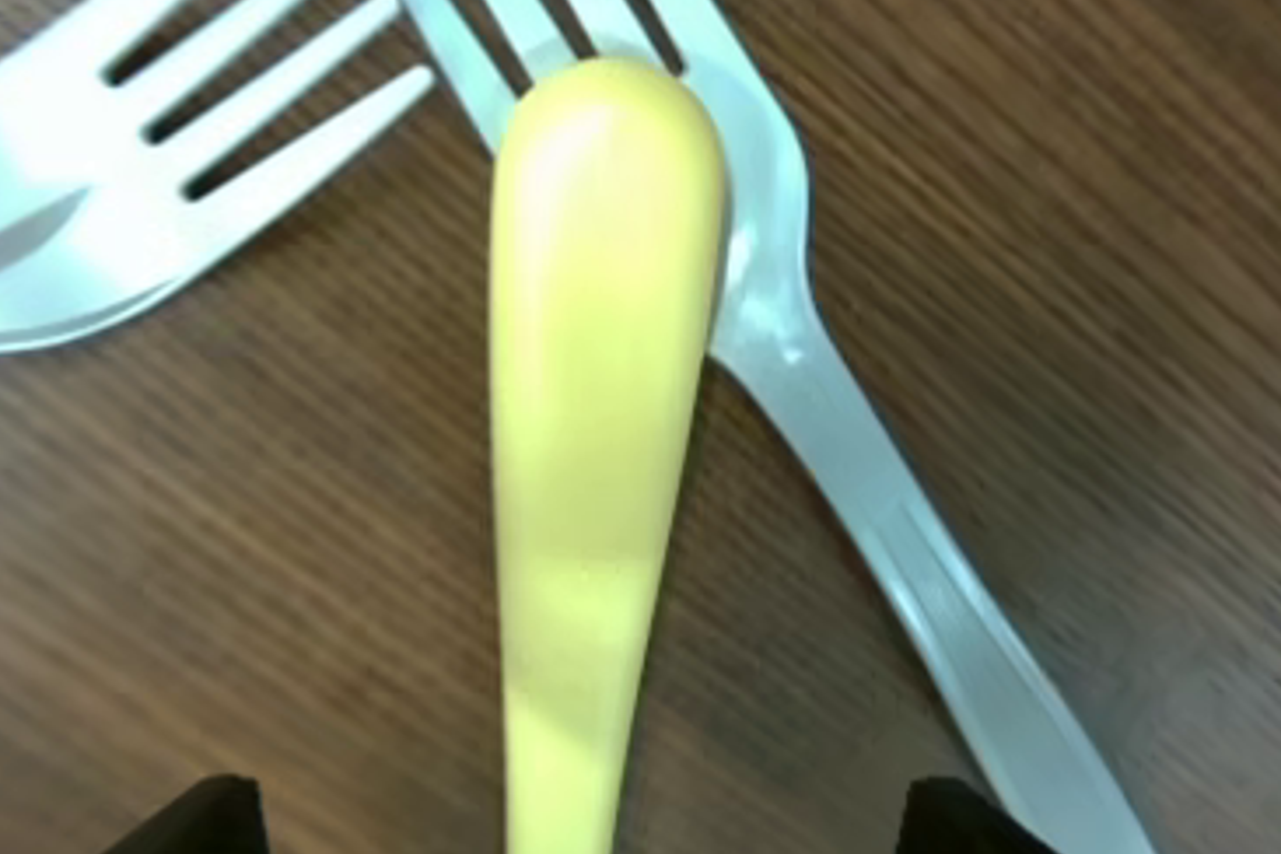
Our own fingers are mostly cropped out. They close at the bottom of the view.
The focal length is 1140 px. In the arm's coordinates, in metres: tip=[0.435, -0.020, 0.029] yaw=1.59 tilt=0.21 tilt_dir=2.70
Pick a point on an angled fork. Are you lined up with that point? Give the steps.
Angled fork: pixel (26, 232)
Spot straight below the gripper: (557, 656)
Gap right in the image ≈ -0.054 m
Gap up in the image ≈ 0.046 m
Image right, in the arm's axes = (cos(yaw), sin(yaw)) = (cos(1.59), sin(1.59)) = (-0.019, 1.000)
Image up, in the arm's axes = (-sin(yaw), cos(yaw)) = (-1.000, -0.019)
Move = gap right × image right + gap up × image up = -0.054 × (-0.019, 1.000) + 0.046 × (-1.000, -0.019) = (-0.045, -0.055) m
New position = tip + move = (0.435, -0.020) + (-0.045, -0.055) = (0.390, -0.075) m
Distance to move = √((-0.045)² + (-0.055)²) = 0.071 m
Lined up (within 0.02 m)? 0.071 ≥ 0.02, so no
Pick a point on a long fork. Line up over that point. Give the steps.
Long fork: pixel (1048, 771)
Spot straight below the gripper: (557, 656)
Gap right in the image ≈ 0.063 m
Gap up in the image ≈ -0.021 m
Image right, in the arm's axes = (cos(yaw), sin(yaw)) = (cos(1.59), sin(1.59)) = (-0.019, 1.000)
Image up, in the arm's axes = (-sin(yaw), cos(yaw)) = (-1.000, -0.019)
Move = gap right × image right + gap up × image up = 0.063 × (-0.019, 1.000) + (-0.021) × (-1.000, -0.019) = (0.020, 0.063) m
New position = tip + move = (0.435, -0.020) + (0.020, 0.063) = (0.455, 0.043) m
Distance to move = √(0.020² + 0.063²) = 0.066 m
Lined up before the move (within 0.02 m)? 0.066 ≥ 0.02, so no
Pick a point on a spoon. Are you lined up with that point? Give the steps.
Spoon: pixel (610, 159)
Spot straight below the gripper: (557, 656)
Gap right in the image ≈ 0.003 m
Gap up in the image ≈ 0.054 m
Image right, in the arm's axes = (cos(yaw), sin(yaw)) = (cos(1.59), sin(1.59)) = (-0.019, 1.000)
Image up, in the arm's axes = (-sin(yaw), cos(yaw)) = (-1.000, -0.019)
Move = gap right × image right + gap up × image up = 0.003 × (-0.019, 1.000) + 0.054 × (-1.000, -0.019) = (-0.054, 0.002) m
New position = tip + move = (0.435, -0.020) + (-0.054, 0.002) = (0.381, -0.018) m
Distance to move = √((-0.054)² + 0.002²) = 0.054 m
Lined up (within 0.02 m)? 0.054 ≥ 0.02, so no
